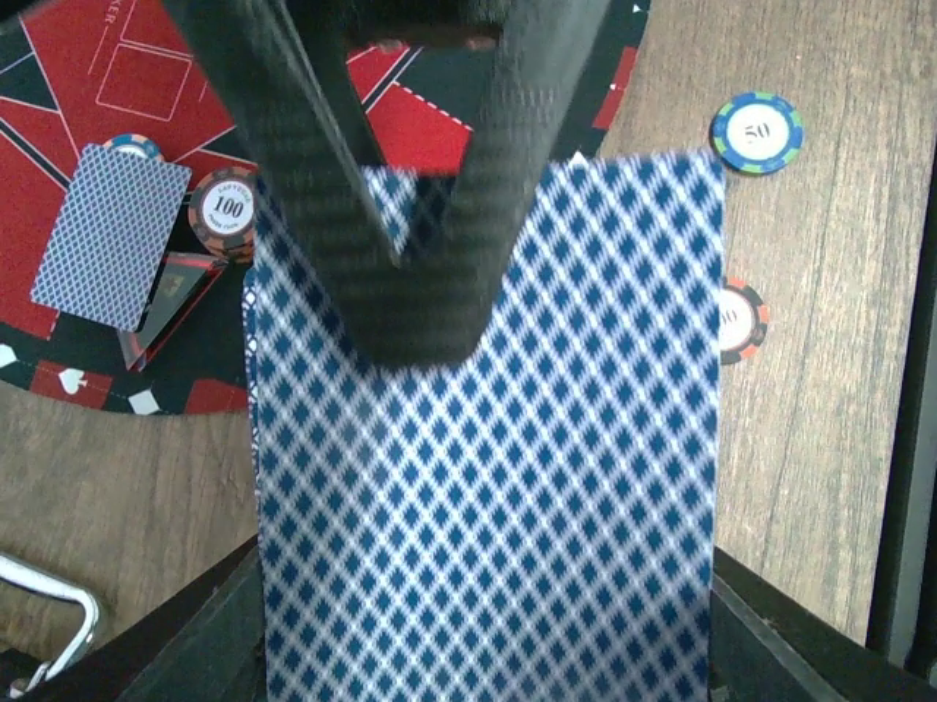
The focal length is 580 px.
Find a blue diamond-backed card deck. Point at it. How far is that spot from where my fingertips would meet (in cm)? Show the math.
Where the fingertips would meet: pixel (478, 564), depth ~ 9.5 cm
Blue diamond-backed card deck: pixel (112, 230), depth ~ 28.0 cm
Ahead = object depth - fingertip depth = 28.0 - 9.5 = 18.5 cm
Right of the fingertips ~ -17.9 cm
Down from the fingertips ~ -9.7 cm
Total distance = sqrt(ahead**2 + right**2 + down**2) = sqrt(18.5**2 + (-17.9)**2 + (-9.7)**2) = 27.5 cm
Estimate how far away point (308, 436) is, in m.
0.075
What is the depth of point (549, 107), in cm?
6.6
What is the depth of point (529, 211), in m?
0.071
